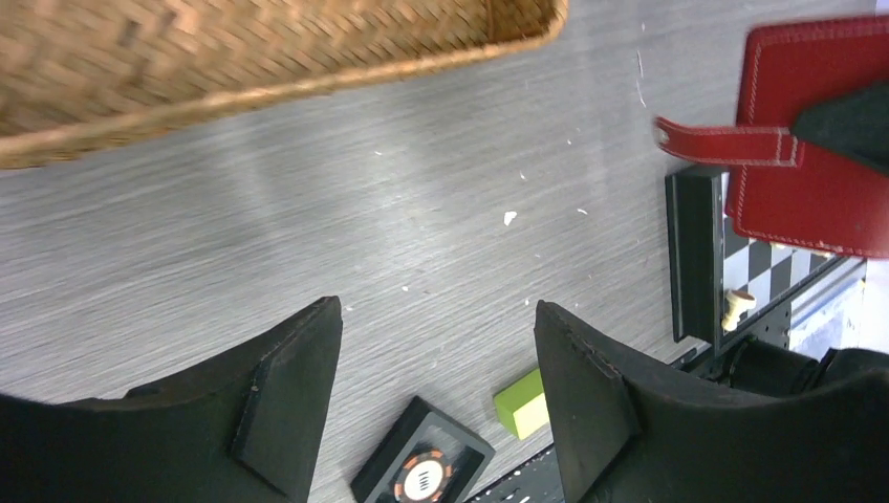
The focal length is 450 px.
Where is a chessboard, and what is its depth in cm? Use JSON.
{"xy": [720, 261], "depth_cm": 36.1}
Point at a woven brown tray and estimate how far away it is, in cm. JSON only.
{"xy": [125, 70], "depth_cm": 18.3}
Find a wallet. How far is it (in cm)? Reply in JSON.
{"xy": [801, 149], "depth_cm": 21.4}
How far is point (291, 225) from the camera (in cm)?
22.8
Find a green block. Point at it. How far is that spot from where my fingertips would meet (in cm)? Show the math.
Where the fingertips would meet: at (434, 308), depth ≈ 14.9 cm
Green block: at (520, 402), depth ≈ 30.7 cm
Forward = object depth - fingertip depth = 30.7 - 14.9 = 15.8 cm
Right of the fingertips ≈ 5.5 cm
Down from the fingertips ≈ 8.4 cm
Total distance = sqrt(forward^2 + right^2 + down^2) = sqrt(15.8^2 + 5.5^2 + 8.4^2) = 18.7 cm
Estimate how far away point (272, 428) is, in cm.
9.2
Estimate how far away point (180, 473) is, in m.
0.061
